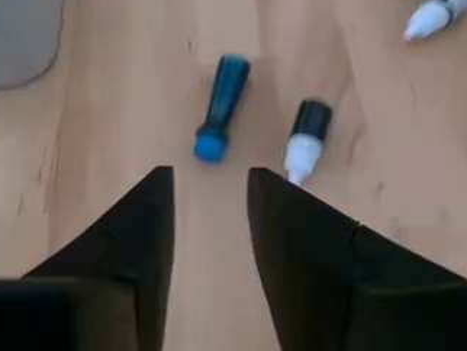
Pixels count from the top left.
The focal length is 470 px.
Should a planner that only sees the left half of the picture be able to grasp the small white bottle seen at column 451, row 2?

no

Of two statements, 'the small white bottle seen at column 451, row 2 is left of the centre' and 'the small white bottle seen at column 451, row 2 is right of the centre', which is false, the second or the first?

the first

